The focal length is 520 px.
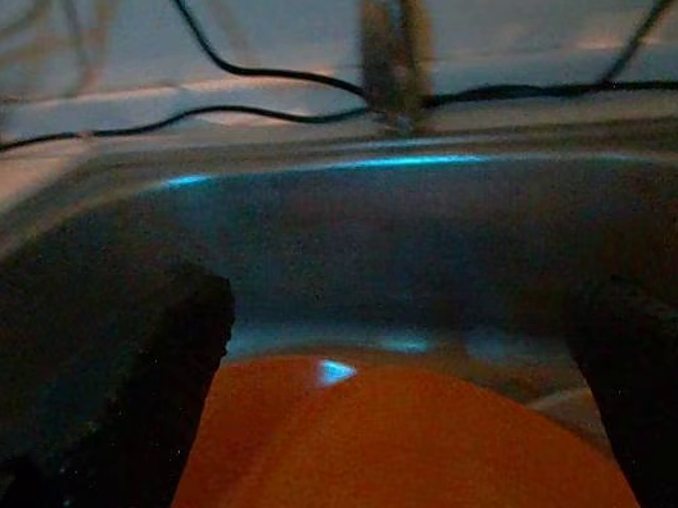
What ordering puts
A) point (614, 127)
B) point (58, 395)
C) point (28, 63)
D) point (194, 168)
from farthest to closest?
point (28, 63)
point (194, 168)
point (614, 127)
point (58, 395)

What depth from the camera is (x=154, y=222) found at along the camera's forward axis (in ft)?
1.259

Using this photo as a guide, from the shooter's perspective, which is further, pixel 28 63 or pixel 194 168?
pixel 28 63

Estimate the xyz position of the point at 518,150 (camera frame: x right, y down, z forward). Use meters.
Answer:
(0.116, -0.067, 0.326)

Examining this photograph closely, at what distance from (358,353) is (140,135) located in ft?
0.896

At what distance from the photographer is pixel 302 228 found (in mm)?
382

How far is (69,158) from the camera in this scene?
1.448ft

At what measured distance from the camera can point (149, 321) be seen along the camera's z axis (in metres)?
0.076

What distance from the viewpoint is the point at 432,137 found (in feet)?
1.165

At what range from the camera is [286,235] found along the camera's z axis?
0.387 meters

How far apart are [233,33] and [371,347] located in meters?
0.274

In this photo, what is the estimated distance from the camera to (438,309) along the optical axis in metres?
0.384

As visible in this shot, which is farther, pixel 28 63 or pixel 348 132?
pixel 28 63

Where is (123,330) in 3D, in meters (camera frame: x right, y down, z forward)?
(-0.030, 0.011, 0.074)

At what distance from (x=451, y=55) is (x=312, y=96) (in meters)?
0.116

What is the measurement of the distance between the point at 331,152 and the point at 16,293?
0.221 metres

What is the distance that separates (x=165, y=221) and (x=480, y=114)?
0.247 metres

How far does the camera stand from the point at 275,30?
1.329 feet

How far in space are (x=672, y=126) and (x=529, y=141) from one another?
0.088 metres

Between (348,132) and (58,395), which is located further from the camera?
(348,132)

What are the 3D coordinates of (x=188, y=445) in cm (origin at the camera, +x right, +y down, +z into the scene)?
(-2.3, 3.0, 8.1)

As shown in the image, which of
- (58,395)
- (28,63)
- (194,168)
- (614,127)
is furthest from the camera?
(28,63)

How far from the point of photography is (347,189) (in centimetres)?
36.2
